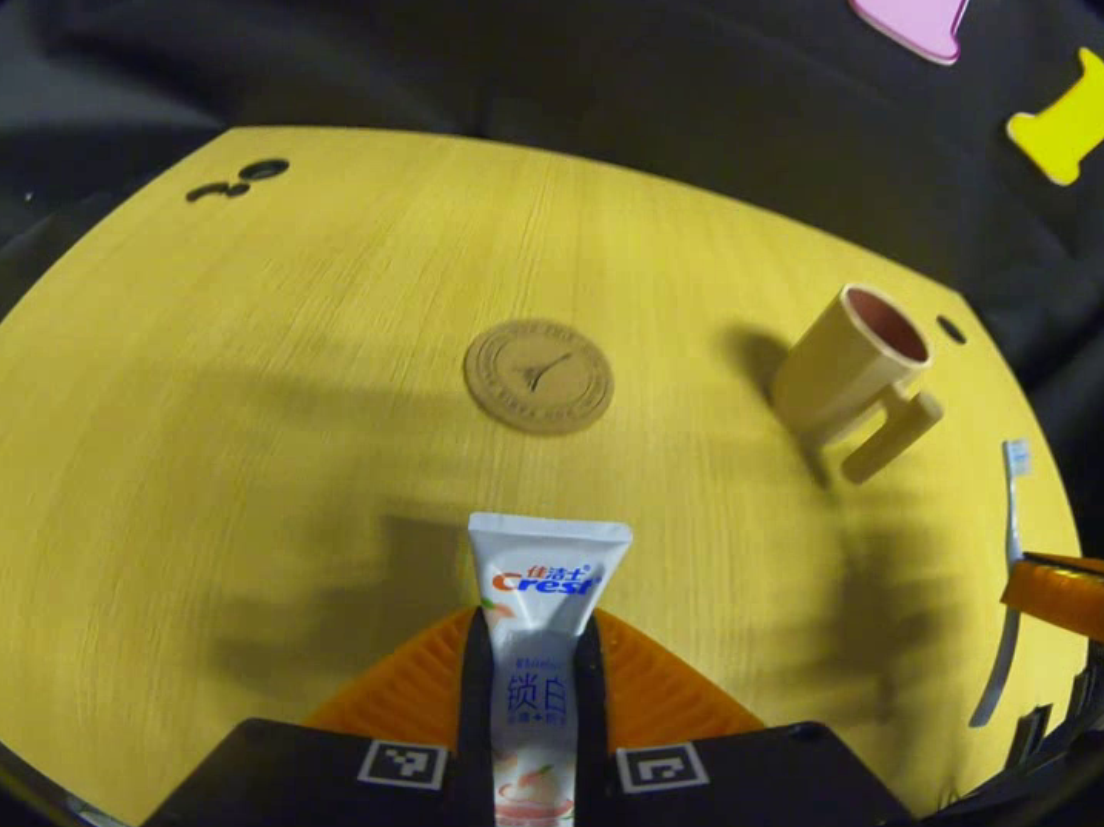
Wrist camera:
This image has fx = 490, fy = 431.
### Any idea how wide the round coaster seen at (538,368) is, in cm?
9.1cm wide.

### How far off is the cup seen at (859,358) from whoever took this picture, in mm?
It's roughly 244mm from the lens.

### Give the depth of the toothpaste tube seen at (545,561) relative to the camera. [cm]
Somewhere near 12.9cm.

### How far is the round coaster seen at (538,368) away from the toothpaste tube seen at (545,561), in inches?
Around 7.4in, point to point.

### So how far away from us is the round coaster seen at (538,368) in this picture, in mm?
Maybe 301mm.

